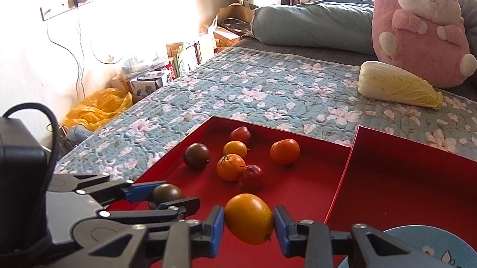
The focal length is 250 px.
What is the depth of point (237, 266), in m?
0.242
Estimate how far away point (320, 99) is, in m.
0.493
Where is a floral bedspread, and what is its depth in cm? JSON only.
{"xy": [292, 93], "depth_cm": 52.4}
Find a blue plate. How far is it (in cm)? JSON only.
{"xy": [438, 242], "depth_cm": 19.3}
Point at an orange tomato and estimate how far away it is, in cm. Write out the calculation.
Pixel: (285, 151)
Endpoints: (270, 157), (299, 147)
Span in the image = √((299 − 270)² + (157 − 147)²) = 31 px
Physical span ≈ 4.2 cm
Distance from the camera = focal length × physical span ÷ span in the image = 250 × 4.2 ÷ 31 = 33.9 cm
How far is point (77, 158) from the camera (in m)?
0.406
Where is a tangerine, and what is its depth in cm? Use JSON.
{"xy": [247, 216], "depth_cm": 14.3}
